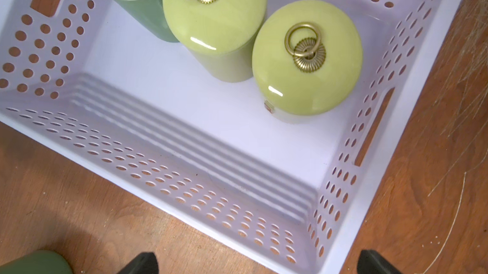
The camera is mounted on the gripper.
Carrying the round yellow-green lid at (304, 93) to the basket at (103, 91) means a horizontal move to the left in the frame.
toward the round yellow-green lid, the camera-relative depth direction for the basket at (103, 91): closer
